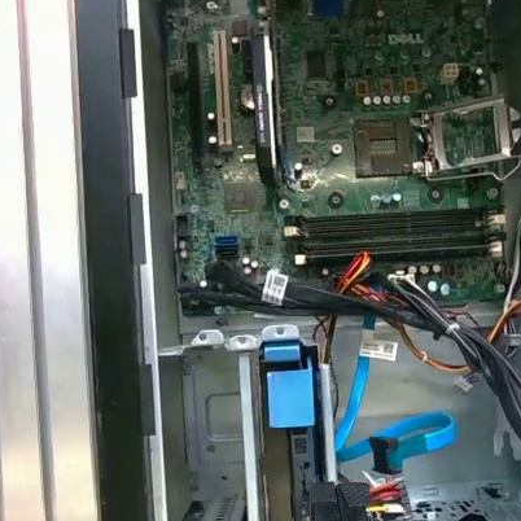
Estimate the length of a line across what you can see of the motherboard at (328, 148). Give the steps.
Real span: about 24.4 cm
Edge pixels: (173, 148), (509, 148)
Apparent span = 509 - 173 = 336 px
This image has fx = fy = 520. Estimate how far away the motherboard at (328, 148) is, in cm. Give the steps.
Distance = focal length * real span / apparent span = 520 * 24.4 / 336 = 37.8 cm
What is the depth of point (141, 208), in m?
0.229
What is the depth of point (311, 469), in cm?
24.3
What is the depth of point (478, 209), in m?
0.377
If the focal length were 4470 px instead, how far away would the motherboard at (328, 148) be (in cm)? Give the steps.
Distance = focal length * real span / apparent span = 4470 * 24.4 / 336 = 324.6 cm
